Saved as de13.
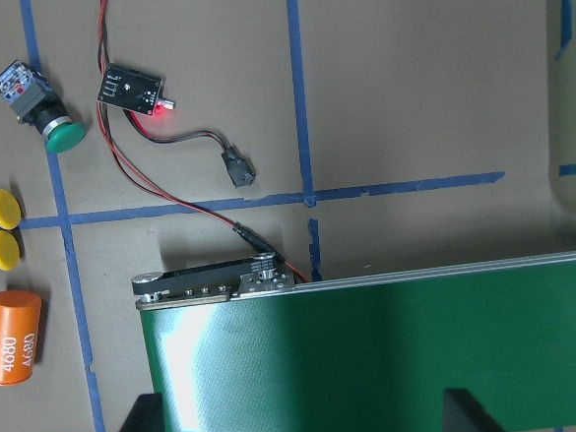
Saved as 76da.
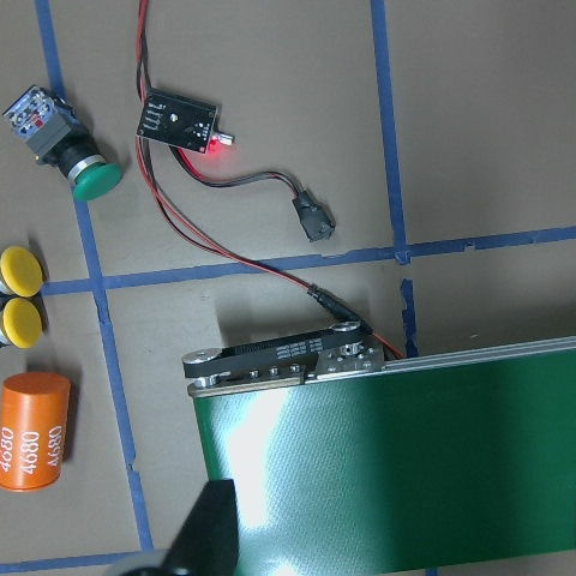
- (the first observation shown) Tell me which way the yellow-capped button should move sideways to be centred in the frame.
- Right.
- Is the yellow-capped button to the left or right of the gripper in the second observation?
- Left.
